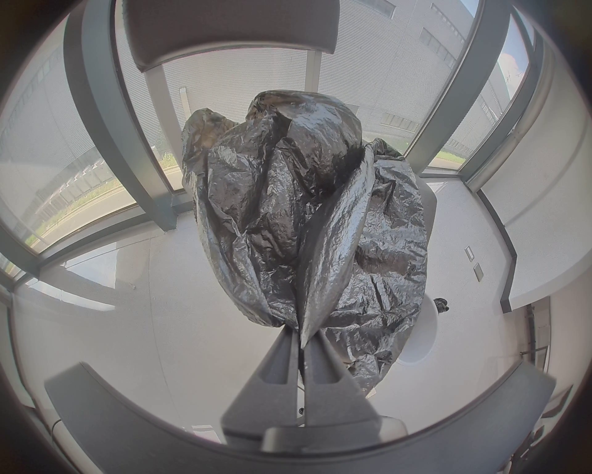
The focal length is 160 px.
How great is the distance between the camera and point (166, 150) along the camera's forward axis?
464 mm

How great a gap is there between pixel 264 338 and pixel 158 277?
477 mm

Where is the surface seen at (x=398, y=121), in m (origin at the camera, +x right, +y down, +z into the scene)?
(0.570, -0.648, 0.666)

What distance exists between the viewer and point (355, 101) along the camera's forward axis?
0.536 meters

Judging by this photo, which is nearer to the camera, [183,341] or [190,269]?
[183,341]

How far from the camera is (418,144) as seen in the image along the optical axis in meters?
0.779

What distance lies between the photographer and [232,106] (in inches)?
17.07

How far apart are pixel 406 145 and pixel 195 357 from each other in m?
1.555

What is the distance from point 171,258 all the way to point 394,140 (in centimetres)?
133.6

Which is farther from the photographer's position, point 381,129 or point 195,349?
point 381,129

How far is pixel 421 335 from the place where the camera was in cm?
36.5

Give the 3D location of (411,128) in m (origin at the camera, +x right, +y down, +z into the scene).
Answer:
(0.711, -0.672, 0.721)

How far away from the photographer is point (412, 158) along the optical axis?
861 millimetres

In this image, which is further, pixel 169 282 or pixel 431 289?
pixel 431 289

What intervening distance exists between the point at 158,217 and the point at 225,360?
59.2 cm

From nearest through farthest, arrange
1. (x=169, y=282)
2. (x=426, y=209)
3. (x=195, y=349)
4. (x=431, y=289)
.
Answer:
(x=426, y=209) → (x=195, y=349) → (x=169, y=282) → (x=431, y=289)

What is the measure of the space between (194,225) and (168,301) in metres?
0.332

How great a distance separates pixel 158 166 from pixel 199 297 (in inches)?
21.07

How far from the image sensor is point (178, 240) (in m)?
0.587

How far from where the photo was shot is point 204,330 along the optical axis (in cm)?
45.3

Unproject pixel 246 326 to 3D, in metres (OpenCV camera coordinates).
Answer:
(-0.170, 0.305, 0.490)

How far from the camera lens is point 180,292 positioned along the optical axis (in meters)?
0.495

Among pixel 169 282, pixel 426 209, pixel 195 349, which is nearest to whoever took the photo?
pixel 426 209
